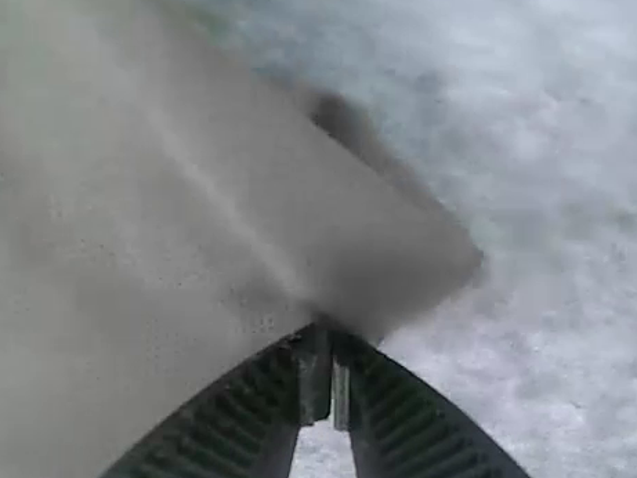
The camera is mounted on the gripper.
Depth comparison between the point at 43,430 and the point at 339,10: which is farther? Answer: The point at 43,430.
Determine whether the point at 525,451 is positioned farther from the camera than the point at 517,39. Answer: Yes.
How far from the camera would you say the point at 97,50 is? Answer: 111 millimetres.
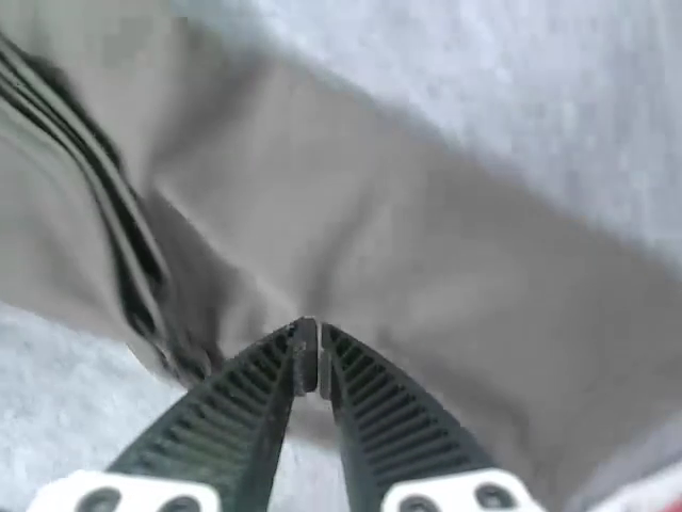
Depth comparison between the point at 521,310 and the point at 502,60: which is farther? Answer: The point at 521,310.
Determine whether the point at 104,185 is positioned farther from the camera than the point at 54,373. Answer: No.
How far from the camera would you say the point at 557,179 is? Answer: 174 millimetres.
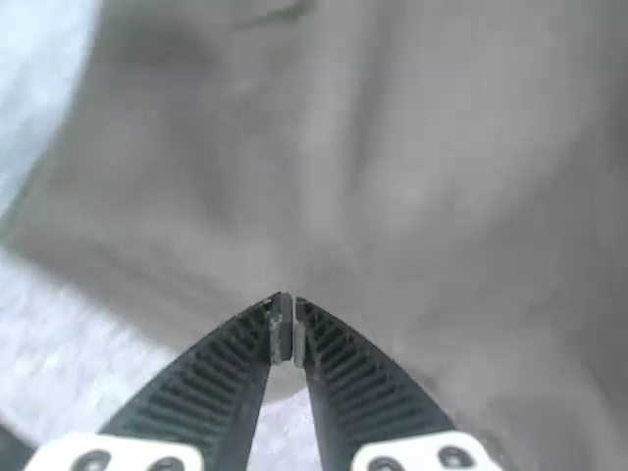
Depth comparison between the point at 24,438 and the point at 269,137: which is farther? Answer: The point at 24,438.
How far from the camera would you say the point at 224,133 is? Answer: 134 millimetres.
